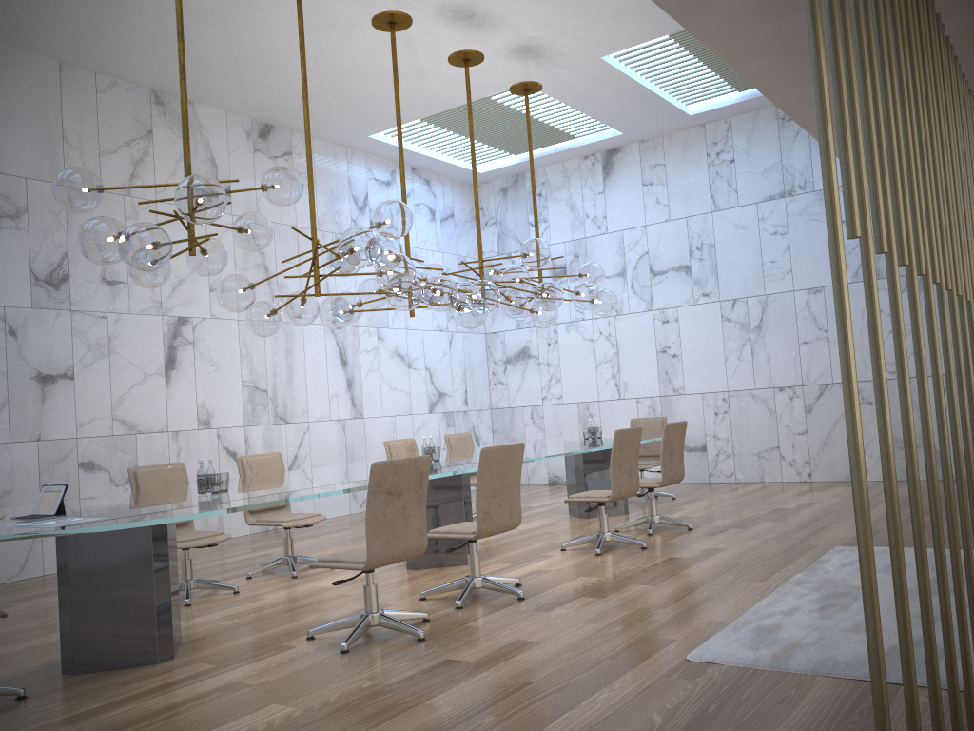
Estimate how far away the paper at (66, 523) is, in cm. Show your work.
Opposite edges: (17, 526), (104, 518)
Actual size ≈ 42.1 cm
Size in pixels = √((104 - 17)² + (526 - 518)²) = 87 px
Focal length ≈ 840 px
Distance from the camera = focal length × actual size / size in pixels = 840 × 42.1 / 87 = 406.5 cm
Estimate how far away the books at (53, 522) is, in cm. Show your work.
Opposite edges: (14, 526), (92, 519)
Actual size ≈ 37.9 cm
Size in pixels = √((92 - 14)² + (526 - 519)²) = 78 px
Distance from the camera = focal length × actual size / size in pixels = 840 × 37.9 / 78 = 408.2 cm
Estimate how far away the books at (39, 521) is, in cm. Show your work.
Opposite edges: (15, 524), (70, 518)
Actual size ≈ 26.8 cm
Size in pixels = √((70 - 15)² + (524 - 518)²) = 55 px
Distance from the camera = focal length × actual size / size in pixels = 840 × 26.8 / 55 = 409.3 cm
